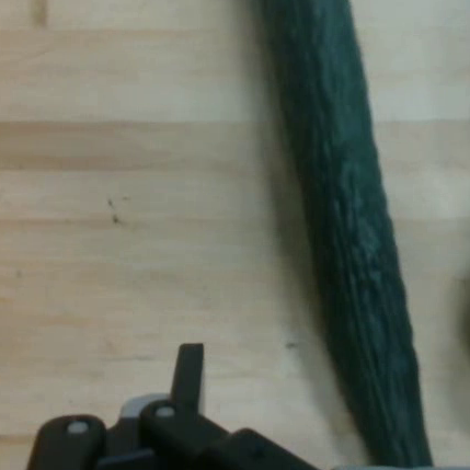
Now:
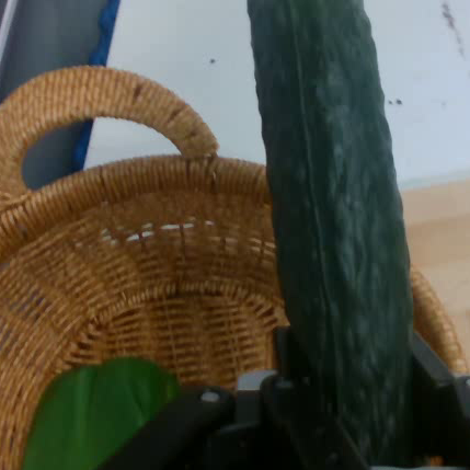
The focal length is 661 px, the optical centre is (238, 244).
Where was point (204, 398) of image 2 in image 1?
on the gripper
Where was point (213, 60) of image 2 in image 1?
out of view
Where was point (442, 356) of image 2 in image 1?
out of view
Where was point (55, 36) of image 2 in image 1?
out of view
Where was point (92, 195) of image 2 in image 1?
out of view
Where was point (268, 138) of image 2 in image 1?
out of view
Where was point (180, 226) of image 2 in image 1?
out of view
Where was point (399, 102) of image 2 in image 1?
out of view
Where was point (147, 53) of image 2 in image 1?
out of view
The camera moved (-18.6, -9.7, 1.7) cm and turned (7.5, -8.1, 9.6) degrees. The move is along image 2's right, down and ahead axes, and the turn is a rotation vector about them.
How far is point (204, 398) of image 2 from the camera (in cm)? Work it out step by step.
In image 1: it moves with the camera, so can't triangulate
Depth ~ 13.4 cm
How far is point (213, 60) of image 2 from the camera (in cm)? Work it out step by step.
In image 1: out of view, so can't triangulate
Depth ~ 42.8 cm
